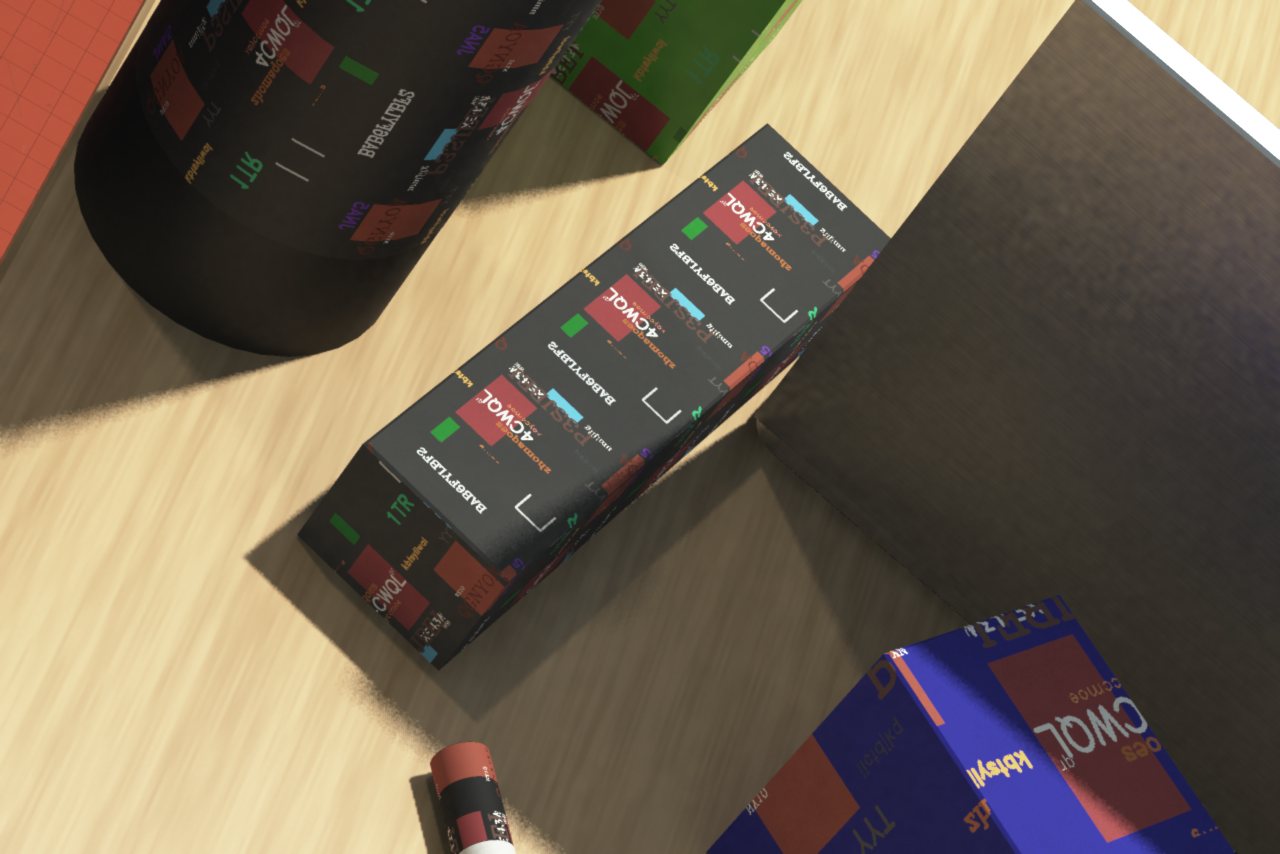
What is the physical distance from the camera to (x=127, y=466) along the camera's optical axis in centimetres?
113.9

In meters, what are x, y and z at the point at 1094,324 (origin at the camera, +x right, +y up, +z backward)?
(0.107, 0.024, -1.124)

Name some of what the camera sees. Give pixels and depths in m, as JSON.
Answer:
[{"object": "box", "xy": [591, 396], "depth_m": 1.168}]

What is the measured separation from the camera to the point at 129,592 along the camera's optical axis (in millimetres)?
1116

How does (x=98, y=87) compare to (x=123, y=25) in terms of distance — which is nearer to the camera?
(x=98, y=87)

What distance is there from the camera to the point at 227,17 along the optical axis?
1.121 meters

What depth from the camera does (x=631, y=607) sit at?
1.189 m

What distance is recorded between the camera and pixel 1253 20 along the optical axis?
1.459m

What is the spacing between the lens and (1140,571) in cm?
118.0

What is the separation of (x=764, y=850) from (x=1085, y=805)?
85 millimetres

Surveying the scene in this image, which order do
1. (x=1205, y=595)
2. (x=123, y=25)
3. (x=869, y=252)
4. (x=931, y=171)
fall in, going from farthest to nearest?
(x=123, y=25) → (x=931, y=171) → (x=869, y=252) → (x=1205, y=595)

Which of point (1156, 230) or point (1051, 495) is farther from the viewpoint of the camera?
point (1051, 495)

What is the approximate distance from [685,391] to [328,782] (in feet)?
0.474

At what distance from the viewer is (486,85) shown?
1.114m

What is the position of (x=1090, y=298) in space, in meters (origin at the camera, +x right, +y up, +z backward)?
(0.105, 0.030, -1.119)

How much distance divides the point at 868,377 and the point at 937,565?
6.4cm

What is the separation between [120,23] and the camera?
225.3cm

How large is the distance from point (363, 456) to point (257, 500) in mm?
39
